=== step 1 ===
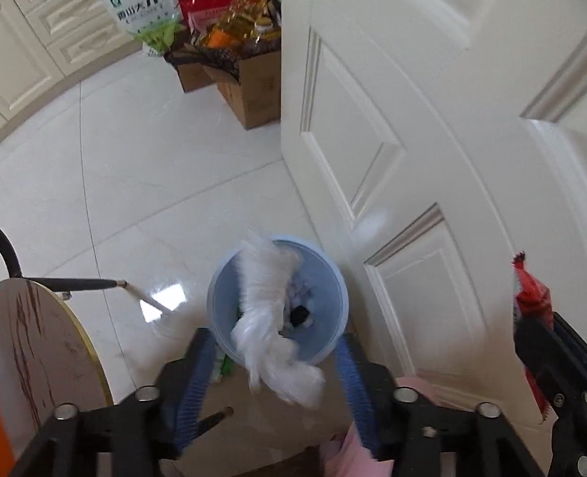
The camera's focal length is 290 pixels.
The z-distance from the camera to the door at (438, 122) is 232 mm.
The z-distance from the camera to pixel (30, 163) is 901 mm.
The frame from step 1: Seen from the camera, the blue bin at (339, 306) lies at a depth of 537 mm.
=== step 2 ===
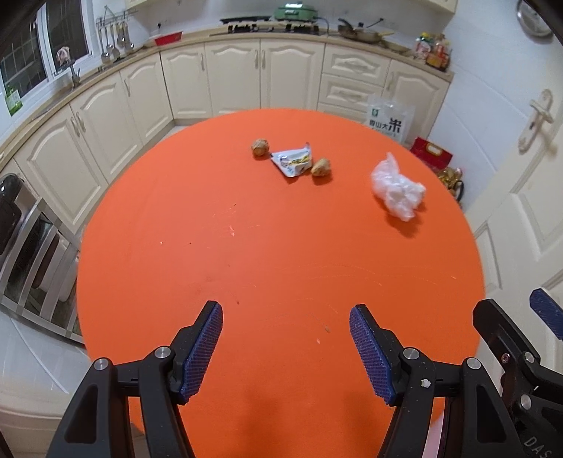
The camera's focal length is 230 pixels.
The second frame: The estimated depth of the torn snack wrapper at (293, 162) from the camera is 342 mm.
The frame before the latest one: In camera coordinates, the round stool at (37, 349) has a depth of 257 mm.
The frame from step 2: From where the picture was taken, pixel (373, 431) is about 139 mm away.
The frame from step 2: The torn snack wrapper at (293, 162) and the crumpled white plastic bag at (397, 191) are 157 mm apart.
